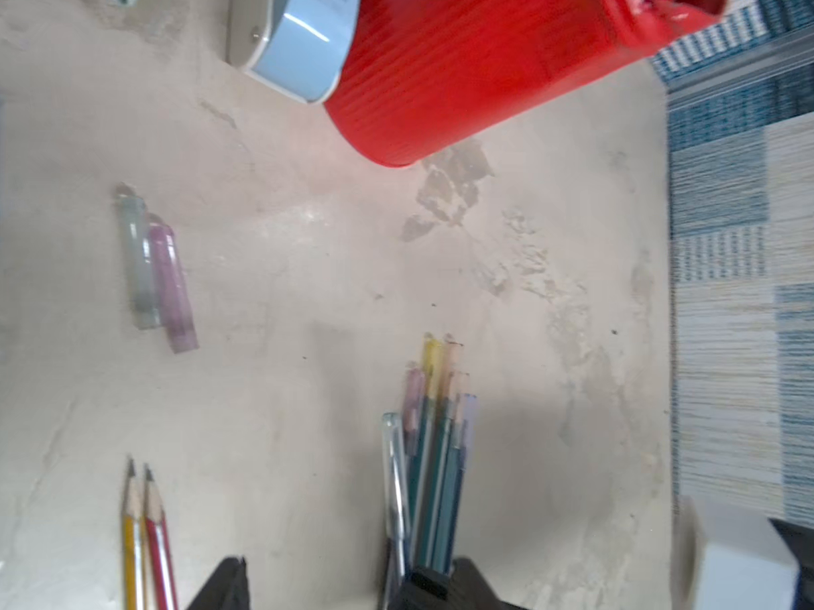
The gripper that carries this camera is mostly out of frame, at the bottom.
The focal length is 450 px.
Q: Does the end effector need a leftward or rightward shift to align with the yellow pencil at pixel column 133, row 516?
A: left
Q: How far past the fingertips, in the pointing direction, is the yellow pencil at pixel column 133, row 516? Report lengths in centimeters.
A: 5.5 centimeters
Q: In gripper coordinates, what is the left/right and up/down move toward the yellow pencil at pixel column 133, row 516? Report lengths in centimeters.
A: left by 8.0 centimeters, down by 4.4 centimeters
